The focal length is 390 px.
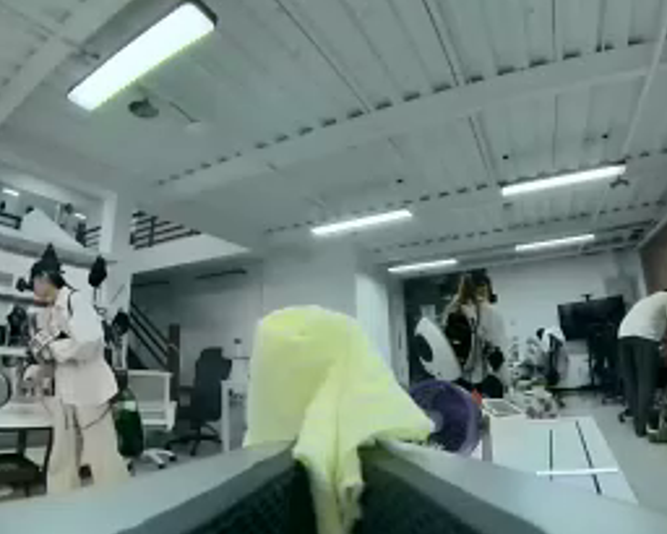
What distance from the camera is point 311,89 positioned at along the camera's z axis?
2.813 metres

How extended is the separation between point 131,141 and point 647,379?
539.1 cm

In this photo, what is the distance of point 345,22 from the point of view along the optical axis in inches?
85.13

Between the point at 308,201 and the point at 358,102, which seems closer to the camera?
the point at 358,102

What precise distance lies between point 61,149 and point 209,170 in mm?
1532

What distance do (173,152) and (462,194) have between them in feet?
11.064

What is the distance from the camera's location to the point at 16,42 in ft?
6.501

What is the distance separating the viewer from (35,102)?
2.629 metres

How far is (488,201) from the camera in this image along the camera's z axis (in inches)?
182.68

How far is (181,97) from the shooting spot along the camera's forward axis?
9.243ft

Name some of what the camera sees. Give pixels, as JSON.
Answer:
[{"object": "cloth", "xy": [321, 389]}]

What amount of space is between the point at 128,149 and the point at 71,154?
2.119ft

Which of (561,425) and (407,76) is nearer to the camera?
(561,425)

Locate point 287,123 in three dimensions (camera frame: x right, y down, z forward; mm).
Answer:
(-393, -1232, 3245)

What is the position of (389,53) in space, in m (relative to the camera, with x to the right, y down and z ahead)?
(0.380, -1.440, 2.432)

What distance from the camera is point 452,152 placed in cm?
374.6

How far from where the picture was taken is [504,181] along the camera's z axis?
4408 mm
